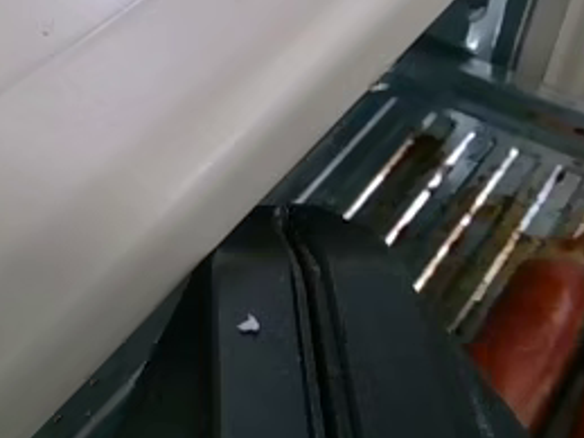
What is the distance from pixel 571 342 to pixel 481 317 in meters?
0.030

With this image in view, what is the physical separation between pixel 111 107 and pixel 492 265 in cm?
15.8

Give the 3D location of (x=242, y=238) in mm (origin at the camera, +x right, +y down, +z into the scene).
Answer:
(-5, 2, 83)

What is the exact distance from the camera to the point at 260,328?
0.233 feet

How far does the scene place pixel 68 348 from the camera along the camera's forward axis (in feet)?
0.227

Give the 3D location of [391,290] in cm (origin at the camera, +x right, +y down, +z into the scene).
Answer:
(0.8, 0.6, 7.6)

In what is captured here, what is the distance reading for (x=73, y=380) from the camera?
7.0cm

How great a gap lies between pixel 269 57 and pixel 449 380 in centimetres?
3.7

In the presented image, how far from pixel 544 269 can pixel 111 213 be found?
0.138 m

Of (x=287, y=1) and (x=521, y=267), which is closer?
(x=287, y=1)

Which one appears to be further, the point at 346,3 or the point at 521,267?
the point at 521,267

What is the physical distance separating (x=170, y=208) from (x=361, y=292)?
1.7 cm

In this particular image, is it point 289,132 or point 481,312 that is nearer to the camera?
point 289,132

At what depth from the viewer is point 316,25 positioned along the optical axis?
0.303 feet

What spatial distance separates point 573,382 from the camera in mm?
183

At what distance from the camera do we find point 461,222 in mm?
232

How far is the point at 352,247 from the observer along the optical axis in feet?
0.267

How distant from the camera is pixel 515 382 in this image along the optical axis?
171 millimetres

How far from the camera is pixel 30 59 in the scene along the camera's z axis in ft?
0.278

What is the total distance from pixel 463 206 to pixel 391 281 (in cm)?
16.2

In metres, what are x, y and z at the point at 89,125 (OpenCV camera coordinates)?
(-0.018, -0.008, 0.079)
